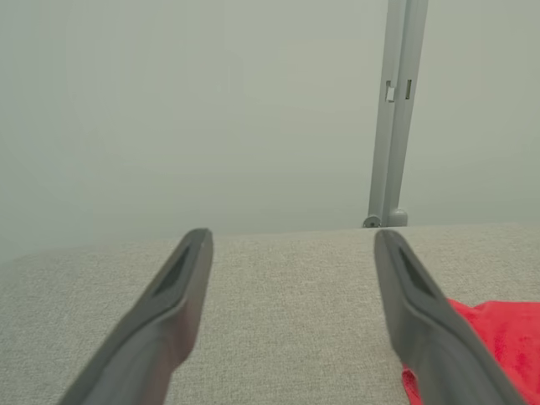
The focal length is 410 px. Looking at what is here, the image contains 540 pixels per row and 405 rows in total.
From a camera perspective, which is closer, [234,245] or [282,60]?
[234,245]

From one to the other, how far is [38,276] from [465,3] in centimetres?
75.5

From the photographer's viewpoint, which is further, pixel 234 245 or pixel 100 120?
pixel 100 120

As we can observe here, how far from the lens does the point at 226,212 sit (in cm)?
80.2

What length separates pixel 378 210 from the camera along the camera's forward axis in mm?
829

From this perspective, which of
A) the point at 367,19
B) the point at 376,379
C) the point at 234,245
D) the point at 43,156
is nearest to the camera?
the point at 376,379

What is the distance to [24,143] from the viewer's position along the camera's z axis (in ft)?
2.370

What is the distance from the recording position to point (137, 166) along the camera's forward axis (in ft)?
2.473

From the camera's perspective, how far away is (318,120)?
0.741 meters

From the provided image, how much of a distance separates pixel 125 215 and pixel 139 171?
0.313 feet

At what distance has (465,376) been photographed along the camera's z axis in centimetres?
6.8

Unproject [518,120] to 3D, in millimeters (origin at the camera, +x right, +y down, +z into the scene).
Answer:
(478, -157, 775)

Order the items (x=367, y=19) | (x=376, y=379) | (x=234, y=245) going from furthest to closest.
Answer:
(x=367, y=19)
(x=234, y=245)
(x=376, y=379)

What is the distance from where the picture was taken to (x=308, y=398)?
27.4 centimetres

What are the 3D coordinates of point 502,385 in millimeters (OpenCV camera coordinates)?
(39, 31, 65)

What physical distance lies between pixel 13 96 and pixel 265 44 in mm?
428

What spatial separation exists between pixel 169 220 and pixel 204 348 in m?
0.510

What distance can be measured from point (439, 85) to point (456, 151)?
5.43 inches

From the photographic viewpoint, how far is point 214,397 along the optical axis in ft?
0.912

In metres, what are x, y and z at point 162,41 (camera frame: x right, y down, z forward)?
(-0.171, -0.260, 0.673)

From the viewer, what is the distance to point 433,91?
0.747 metres

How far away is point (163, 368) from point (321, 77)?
0.692 m

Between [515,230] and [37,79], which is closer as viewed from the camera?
[515,230]
